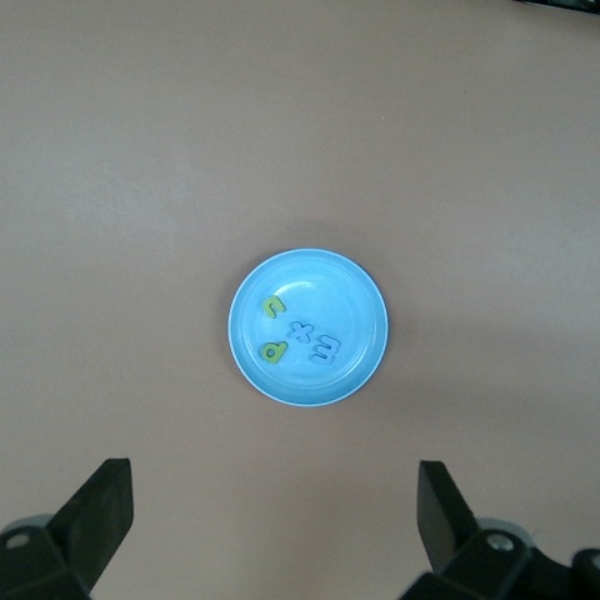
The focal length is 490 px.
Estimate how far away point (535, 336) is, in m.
0.643
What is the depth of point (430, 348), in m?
0.639
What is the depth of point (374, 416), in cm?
64.6
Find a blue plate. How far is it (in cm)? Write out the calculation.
Position in the image: (341, 294)
Endpoints: (228, 328), (388, 328)
Size in the image = 388 - 228 = 160 px
Actual size ≈ 20.1 cm
Depth = focal length × actual size / size in the image = 490 × 20.1 / 160 = 61.6 cm
